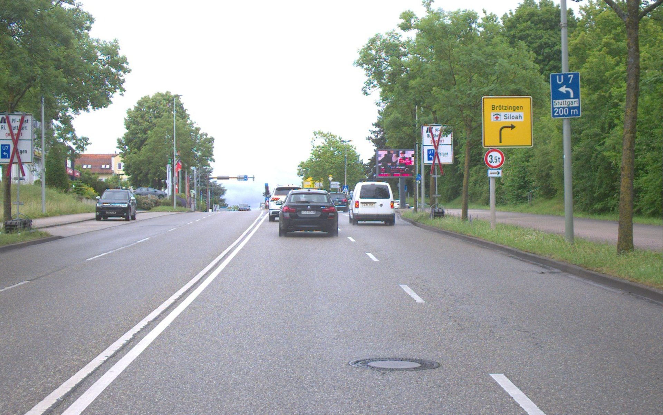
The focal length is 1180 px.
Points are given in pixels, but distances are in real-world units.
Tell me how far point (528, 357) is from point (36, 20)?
2496 cm

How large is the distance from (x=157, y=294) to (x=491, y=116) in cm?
1973

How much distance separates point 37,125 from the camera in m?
38.2

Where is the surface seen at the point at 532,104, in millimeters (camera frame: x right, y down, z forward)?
(6053, -2896, 35155)

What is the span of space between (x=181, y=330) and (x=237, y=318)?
48.6 inches

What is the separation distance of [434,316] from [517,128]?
70.9 ft

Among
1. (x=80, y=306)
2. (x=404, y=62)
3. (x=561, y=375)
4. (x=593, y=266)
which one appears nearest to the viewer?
(x=561, y=375)

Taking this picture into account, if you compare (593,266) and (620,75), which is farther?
(620,75)

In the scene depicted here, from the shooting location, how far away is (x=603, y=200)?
51897 millimetres

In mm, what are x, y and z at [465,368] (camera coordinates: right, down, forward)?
(1158, 1388, 10044)

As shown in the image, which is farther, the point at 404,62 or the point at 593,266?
the point at 404,62

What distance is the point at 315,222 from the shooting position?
35578mm

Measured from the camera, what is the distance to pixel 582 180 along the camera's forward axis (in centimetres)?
5275

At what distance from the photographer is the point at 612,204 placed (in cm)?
5022

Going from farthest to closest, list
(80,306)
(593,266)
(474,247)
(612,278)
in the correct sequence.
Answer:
1. (474,247)
2. (593,266)
3. (612,278)
4. (80,306)

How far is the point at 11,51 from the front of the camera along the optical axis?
110 feet

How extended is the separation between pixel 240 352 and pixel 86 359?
1404mm

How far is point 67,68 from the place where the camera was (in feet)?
109

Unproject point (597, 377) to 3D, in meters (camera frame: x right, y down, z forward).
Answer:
(2.22, 1.43, 9.79)

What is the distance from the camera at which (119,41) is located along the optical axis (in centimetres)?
3913

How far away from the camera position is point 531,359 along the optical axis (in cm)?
1052

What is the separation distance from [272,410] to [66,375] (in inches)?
89.1

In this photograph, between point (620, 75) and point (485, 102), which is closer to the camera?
point (485, 102)
